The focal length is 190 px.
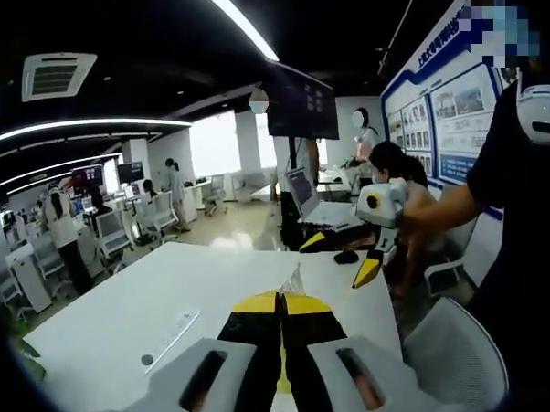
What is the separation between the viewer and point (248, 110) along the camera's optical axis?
186.79 inches

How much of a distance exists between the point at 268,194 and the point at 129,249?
2799mm

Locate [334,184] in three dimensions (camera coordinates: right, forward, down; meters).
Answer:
(0.570, 1.777, -0.199)

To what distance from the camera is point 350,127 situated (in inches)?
162.73

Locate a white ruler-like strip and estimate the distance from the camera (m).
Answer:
(172,338), 0.394 m

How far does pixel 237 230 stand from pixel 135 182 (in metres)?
2.175

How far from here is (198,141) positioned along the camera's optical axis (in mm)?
5243

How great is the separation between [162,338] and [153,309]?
0.157 meters

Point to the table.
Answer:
(121, 311)

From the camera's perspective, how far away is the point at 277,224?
347.3 centimetres

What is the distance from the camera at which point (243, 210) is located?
4572 mm

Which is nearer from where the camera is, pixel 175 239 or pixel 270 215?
pixel 175 239

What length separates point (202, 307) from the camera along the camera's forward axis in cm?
53.7

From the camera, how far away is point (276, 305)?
3.52 inches

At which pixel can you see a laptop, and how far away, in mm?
(304, 196), 1003 mm

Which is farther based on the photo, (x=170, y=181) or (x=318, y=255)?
(x=170, y=181)

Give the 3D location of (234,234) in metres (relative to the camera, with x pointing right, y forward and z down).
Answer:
(-0.688, 3.202, 0.480)

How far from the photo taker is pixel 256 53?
7.811 ft

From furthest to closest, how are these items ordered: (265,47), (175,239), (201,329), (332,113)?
1. (175,239)
2. (265,47)
3. (332,113)
4. (201,329)

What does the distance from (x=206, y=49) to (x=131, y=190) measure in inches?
106.84
